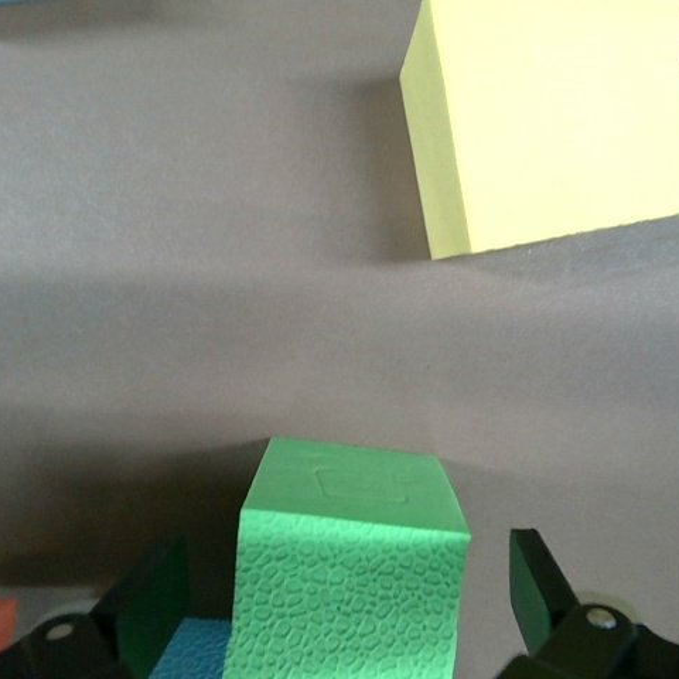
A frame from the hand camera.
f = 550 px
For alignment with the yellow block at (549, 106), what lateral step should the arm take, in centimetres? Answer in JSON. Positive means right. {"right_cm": 4.9}
